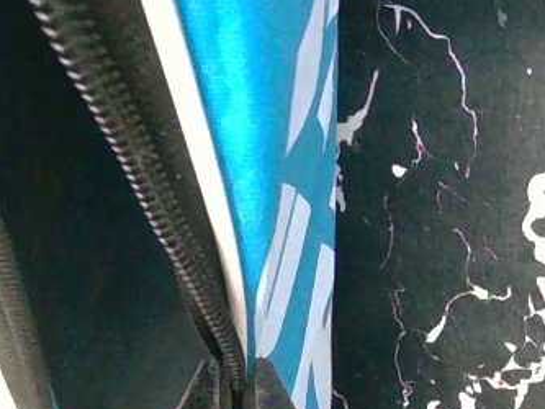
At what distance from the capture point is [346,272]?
0.319 m

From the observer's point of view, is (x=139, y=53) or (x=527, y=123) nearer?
(x=139, y=53)

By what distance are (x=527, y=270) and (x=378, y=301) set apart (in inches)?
2.84

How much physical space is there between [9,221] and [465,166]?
7.73 inches

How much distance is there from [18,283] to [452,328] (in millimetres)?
227

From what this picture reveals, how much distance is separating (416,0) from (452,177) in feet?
0.210

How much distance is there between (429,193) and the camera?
0.902ft

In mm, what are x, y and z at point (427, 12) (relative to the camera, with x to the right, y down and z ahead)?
(52, -64, 247)

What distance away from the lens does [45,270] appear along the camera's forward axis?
107mm

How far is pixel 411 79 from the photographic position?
10.24 inches

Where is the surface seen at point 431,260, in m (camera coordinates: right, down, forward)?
(0.064, 0.023, 0.288)

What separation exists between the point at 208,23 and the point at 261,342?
0.064 metres

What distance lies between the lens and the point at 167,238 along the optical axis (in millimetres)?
103

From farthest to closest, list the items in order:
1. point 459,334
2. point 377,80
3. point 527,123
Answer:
point 459,334, point 377,80, point 527,123

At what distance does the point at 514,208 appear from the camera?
0.256 metres

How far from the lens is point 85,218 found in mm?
110

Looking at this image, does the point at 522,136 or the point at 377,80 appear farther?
the point at 377,80

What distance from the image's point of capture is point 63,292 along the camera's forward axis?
0.112 m

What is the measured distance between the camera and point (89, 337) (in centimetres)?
12.2

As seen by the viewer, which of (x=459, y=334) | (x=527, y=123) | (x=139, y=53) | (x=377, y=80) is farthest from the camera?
(x=459, y=334)

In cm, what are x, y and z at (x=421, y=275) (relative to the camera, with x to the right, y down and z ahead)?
(6.1, 3.0, 29.4)
